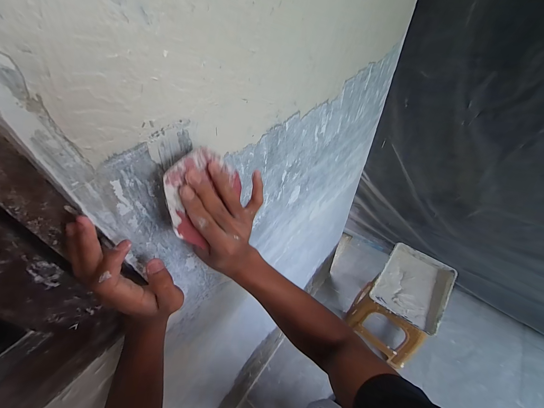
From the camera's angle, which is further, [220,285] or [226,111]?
[220,285]

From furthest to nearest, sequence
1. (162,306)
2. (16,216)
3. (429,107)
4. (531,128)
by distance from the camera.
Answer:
(429,107) → (531,128) → (162,306) → (16,216)

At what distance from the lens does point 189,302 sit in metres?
0.40

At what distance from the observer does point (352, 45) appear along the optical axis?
0.45 m

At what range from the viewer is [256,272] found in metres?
0.34

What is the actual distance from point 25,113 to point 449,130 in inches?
44.39

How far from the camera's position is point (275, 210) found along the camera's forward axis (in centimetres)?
50.7

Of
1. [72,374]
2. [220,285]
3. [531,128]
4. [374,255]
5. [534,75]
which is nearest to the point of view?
[72,374]

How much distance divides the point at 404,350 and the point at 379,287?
389 mm

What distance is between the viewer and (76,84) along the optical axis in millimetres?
165

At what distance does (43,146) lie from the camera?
0.17 metres

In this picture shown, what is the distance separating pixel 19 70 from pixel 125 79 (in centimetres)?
6.0

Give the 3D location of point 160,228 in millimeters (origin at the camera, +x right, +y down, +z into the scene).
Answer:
(-134, 29, 279)

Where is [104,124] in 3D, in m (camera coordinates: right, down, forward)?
(-0.136, -0.064, 0.188)

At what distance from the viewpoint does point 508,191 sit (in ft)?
2.76

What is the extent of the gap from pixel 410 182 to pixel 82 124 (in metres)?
1.30

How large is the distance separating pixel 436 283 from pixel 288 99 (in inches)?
47.40

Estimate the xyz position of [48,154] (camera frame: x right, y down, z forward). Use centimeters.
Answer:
(-16.5, -3.7, 17.1)

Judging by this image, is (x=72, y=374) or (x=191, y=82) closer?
(x=191, y=82)

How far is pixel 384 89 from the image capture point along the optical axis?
2.385 feet

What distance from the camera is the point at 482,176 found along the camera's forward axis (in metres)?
0.89

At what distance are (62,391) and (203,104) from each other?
0.41m
